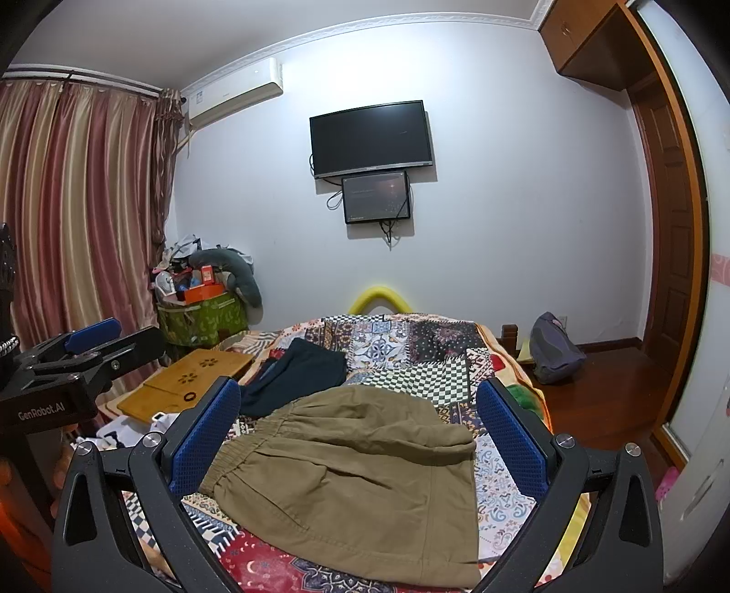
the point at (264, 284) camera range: 6.4 feet.
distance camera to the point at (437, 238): 5.3 feet.
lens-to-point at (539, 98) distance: 3.9 feet.
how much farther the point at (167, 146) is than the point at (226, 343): 1.3 feet.
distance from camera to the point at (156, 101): 4.8 feet.
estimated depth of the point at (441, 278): 5.5 feet.
